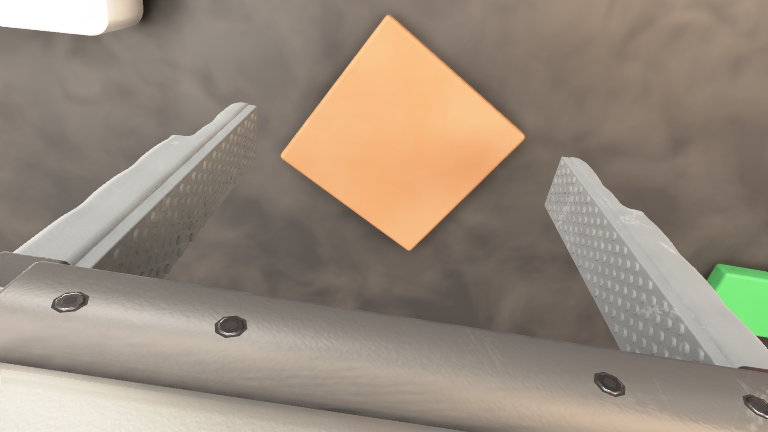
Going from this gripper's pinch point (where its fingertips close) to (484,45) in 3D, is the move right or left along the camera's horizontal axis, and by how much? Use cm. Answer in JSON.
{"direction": "right", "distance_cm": 3.9}

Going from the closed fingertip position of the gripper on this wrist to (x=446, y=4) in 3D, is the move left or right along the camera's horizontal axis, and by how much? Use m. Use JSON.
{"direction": "right", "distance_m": 0.020}

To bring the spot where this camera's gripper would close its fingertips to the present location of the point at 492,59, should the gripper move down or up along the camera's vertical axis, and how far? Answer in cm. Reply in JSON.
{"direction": "up", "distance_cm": 5.1}

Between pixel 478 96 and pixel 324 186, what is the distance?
94 millimetres

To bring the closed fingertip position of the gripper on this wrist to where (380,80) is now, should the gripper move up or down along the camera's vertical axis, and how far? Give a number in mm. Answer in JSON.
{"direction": "up", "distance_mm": 41}

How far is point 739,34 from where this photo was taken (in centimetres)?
22.3

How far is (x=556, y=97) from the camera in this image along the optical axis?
0.241 meters

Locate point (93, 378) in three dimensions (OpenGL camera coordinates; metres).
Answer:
(-0.037, -0.021, -0.061)

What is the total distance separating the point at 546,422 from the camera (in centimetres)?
6.6

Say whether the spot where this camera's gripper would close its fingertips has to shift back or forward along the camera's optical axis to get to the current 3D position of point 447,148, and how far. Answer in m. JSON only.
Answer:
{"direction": "forward", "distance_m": 0.042}

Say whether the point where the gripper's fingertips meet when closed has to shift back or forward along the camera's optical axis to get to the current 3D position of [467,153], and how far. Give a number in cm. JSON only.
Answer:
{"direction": "forward", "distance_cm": 4.3}

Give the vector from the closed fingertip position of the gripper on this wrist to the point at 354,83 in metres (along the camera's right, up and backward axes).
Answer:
(-0.024, 0.040, -0.029)

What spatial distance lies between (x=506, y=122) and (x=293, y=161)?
0.369 feet

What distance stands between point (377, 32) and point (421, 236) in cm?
11.3

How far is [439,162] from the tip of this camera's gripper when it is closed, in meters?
0.050

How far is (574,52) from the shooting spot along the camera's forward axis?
231 mm

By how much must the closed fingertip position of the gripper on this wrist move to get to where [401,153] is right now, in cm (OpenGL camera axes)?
(0.0, 0.7, -4.5)

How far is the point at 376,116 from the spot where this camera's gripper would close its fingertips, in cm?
4.6

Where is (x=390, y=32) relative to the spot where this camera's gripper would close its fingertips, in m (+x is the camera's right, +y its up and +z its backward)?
(-0.006, 0.060, -0.017)

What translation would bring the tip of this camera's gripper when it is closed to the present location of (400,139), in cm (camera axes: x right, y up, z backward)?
(-0.1, 1.4, -4.1)
